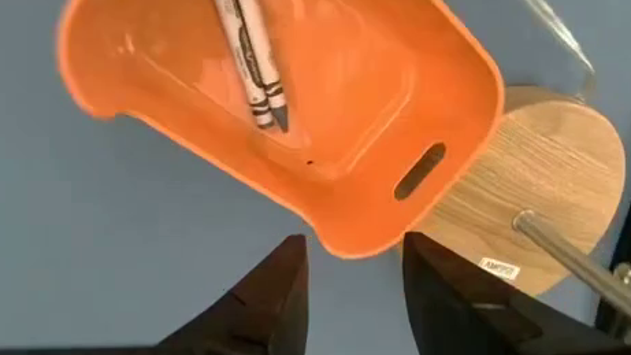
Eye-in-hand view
(1) From the camera, how far is the orange tray at (284, 91) (m)?
Solution: 0.216
(2) Estimate how far from the lens point (334, 322) is. Give it in m.
Solution: 0.294
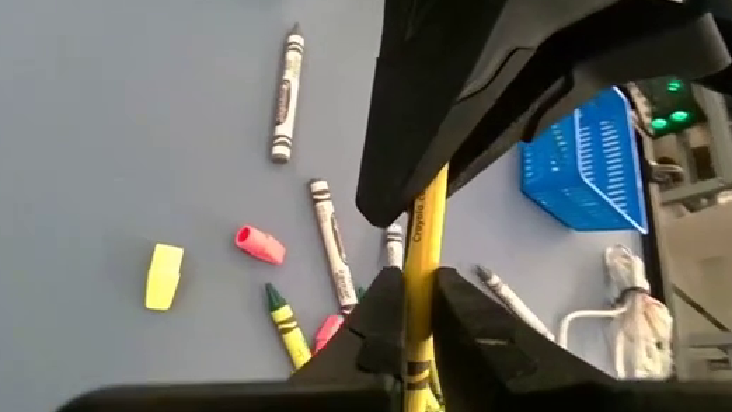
(3) From the camera, how far is point (704, 103) (m)?
Solution: 2.880
(4) Estimate how far from the lens the yellow paper-wrapped crayon at (415, 248) is. Give it in m.
Solution: 0.104
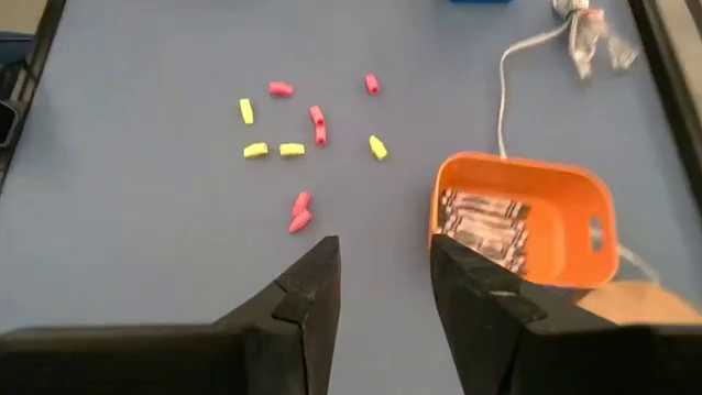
(5) From the camera, how far is point (454, 43) (m)?
Solution: 0.439
(6) Estimate how far from the lens the orange tray at (571, 209) is. Give it in m.
Solution: 0.341
